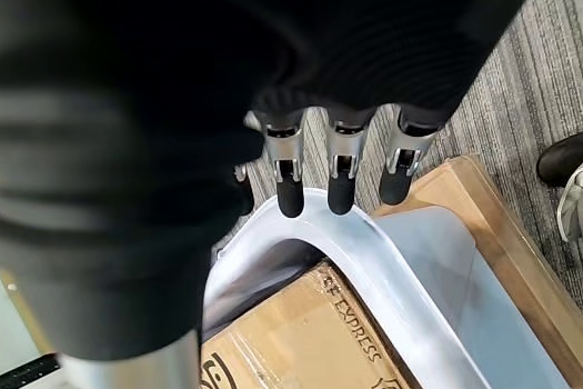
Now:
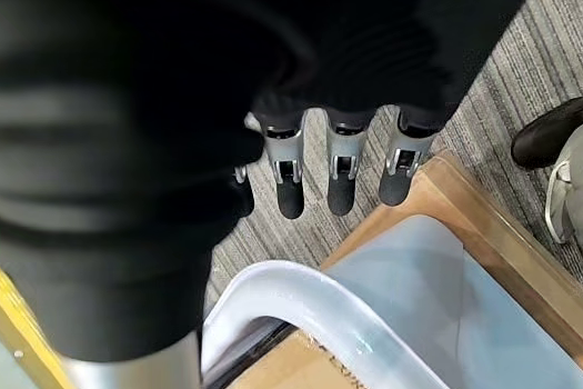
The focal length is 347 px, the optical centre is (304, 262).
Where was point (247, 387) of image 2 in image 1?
[245, 328]
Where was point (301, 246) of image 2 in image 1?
hidden
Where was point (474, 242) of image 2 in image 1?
[486, 241]
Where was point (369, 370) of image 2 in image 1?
[381, 296]
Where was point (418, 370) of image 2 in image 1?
[427, 304]
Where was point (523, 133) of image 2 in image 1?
[551, 150]
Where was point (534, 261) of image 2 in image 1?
[540, 273]
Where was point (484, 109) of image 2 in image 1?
[518, 119]
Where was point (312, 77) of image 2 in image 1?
on the gripper
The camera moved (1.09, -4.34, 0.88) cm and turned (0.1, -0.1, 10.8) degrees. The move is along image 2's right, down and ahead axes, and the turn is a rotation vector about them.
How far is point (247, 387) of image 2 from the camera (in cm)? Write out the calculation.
Match in image 1: (245, 328)
Lens distortion: small
With the camera's turn undone = (245, 328) rotated by (-0.1, 0.1, -10.8) degrees = (259, 338)
Shift in y = 338 - 387 = -49 px
Pixels from centre = 338 - 262 = 76 px
Depth = (focal length * move down - pixels from centre * move ahead) / shift = (347 * (-4.34) - 76 * 0.88) / (-49) = (-1505.98 - 66.88) / (-49) = -1572.86 / (-49) = 32.1 cm
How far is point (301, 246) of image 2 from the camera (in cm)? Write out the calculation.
Match in image 1: hidden, so can't triangulate
Depth by eye ~ 79.7 cm
